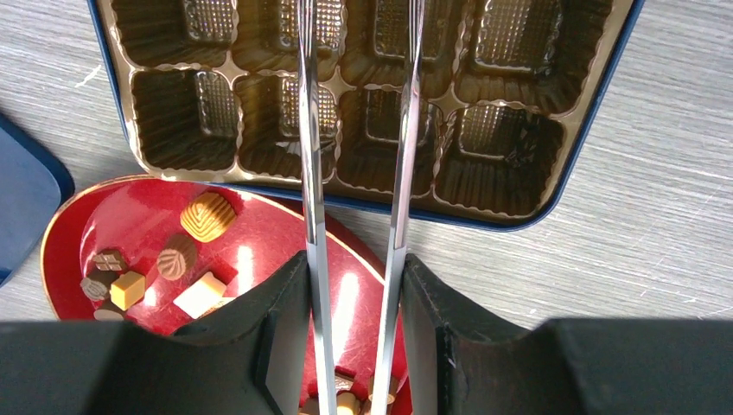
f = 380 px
Q1. If the blue lid were shoved to the right across the picture, would it head toward the middle or the edge?
A1. The middle

Q2. Is the claim 'the blue lid is not on the right side of the photo' correct?
A2. Yes

